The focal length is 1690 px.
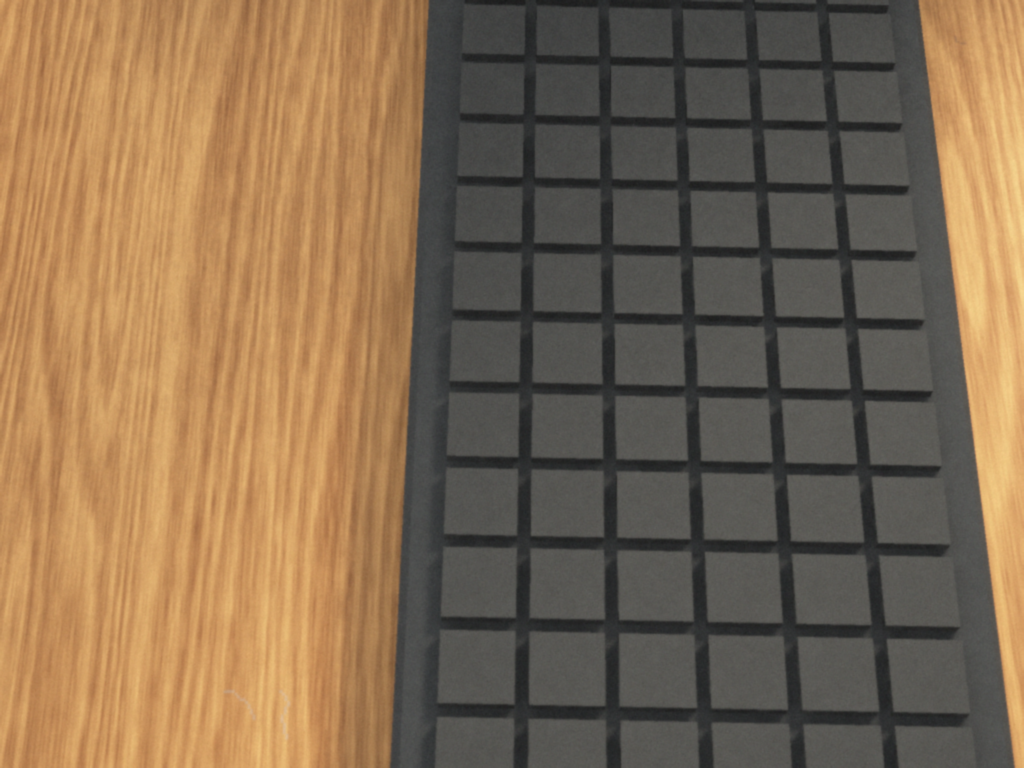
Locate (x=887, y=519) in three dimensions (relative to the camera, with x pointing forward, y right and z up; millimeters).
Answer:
(372, 83, -30)

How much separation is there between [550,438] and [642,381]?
0.026 m

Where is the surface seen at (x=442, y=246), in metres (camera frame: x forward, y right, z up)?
(0.407, -0.017, 0.033)

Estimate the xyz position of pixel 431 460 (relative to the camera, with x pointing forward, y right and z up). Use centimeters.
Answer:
(38.1, -1.8, -1.7)

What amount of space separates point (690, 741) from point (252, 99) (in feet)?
0.676

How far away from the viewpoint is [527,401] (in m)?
0.388

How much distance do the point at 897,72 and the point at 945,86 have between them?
0.074 ft

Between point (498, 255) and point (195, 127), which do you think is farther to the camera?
point (195, 127)

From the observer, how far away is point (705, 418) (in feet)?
1.257

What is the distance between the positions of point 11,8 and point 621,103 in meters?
0.170

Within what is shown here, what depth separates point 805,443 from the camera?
14.99 inches

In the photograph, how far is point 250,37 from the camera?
0.454 meters

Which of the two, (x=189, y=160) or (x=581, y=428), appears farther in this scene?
(x=189, y=160)

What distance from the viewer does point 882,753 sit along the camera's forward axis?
1.140 ft

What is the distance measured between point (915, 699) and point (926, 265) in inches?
4.33

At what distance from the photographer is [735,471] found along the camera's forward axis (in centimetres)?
38.0

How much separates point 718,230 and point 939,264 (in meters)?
0.054

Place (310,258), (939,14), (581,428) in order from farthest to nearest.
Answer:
1. (939,14)
2. (310,258)
3. (581,428)

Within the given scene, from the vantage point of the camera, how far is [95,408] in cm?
40.1

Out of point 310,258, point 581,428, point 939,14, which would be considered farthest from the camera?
point 939,14

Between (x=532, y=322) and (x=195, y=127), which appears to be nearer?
(x=532, y=322)

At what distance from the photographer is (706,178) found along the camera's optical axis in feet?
1.360

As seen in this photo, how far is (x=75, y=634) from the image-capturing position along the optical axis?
0.375 metres
